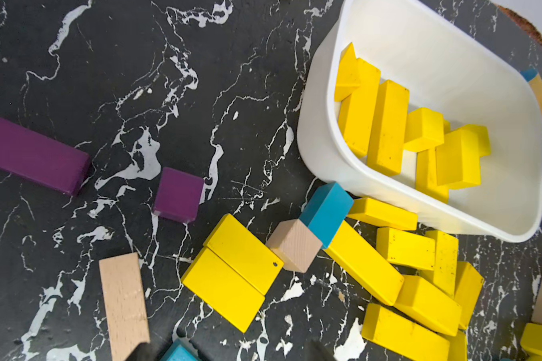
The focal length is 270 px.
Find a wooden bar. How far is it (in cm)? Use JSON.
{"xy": [123, 308], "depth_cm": 17.9}
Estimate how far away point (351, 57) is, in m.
0.247
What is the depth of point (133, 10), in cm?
22.2
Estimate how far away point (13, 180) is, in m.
0.181
